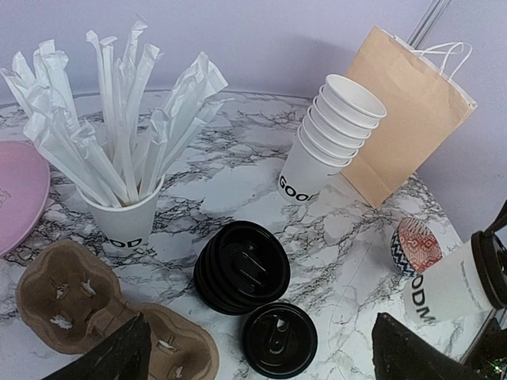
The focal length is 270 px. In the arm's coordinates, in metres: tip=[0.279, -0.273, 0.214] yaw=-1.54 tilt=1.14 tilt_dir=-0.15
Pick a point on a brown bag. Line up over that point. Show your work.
Brown bag: at (426, 104)
Going straight down, the gripper lands at: (199, 357)
Error right in the image ≈ 0.277 m
Error up in the image ≈ 0.308 m
Image right, in the arm's axes = (cos(yaw), sin(yaw)) = (cos(-1.54), sin(-1.54)) = (0.031, -1.000)
Image up, in the arm's axes = (-sin(yaw), cos(yaw)) = (1.000, 0.031)
Move = error right × image right + error up × image up = 0.277 × (0.031, -1.000) + 0.308 × (1.000, 0.031) = (0.317, -0.267) m
Target = tip + move = (0.279, -0.273) + (0.317, -0.267) = (0.596, -0.540) m
Distance to move = √(0.317² + (-0.267)²) = 0.414 m
Lined up before the move (within 0.02 m)? 0.414 ≥ 0.02, so no
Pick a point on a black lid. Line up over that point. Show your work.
Black lid: at (279, 330)
Going straight down, the gripper lands at: (199, 357)
Error right in the image ≈ 0.093 m
Error up in the image ≈ 0.038 m
Image right, in the arm's axes = (cos(yaw), sin(yaw)) = (cos(-1.54), sin(-1.54)) = (0.031, -1.000)
Image up, in the arm's axes = (-sin(yaw), cos(yaw)) = (1.000, 0.031)
Move = error right × image right + error up × image up = 0.093 × (0.031, -1.000) + 0.038 × (1.000, 0.031) = (0.041, -0.092) m
Target = tip + move = (0.279, -0.273) + (0.041, -0.092) = (0.320, -0.365) m
Distance to move = √(0.041² + (-0.092)²) = 0.101 m
Lined up before the move (within 0.02 m)? 0.101 ≥ 0.02, so no
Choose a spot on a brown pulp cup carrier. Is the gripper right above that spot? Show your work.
Brown pulp cup carrier: at (73, 304)
Going straight down, the gripper lands at: (199, 357)
Error right in the image ≈ -0.143 m
Error up in the image ≈ 0.034 m
Image right, in the arm's axes = (cos(yaw), sin(yaw)) = (cos(-1.54), sin(-1.54)) = (0.031, -1.000)
Image up, in the arm's axes = (-sin(yaw), cos(yaw)) = (1.000, 0.031)
Move = error right × image right + error up × image up = -0.143 × (0.031, -1.000) + 0.034 × (1.000, 0.031) = (0.030, 0.144) m
Target = tip + move = (0.279, -0.273) + (0.030, 0.144) = (0.309, -0.129) m
Distance to move = √(0.030² + 0.144²) = 0.147 m
Lined up (within 0.02 m)? 0.147 ≥ 0.02, so no
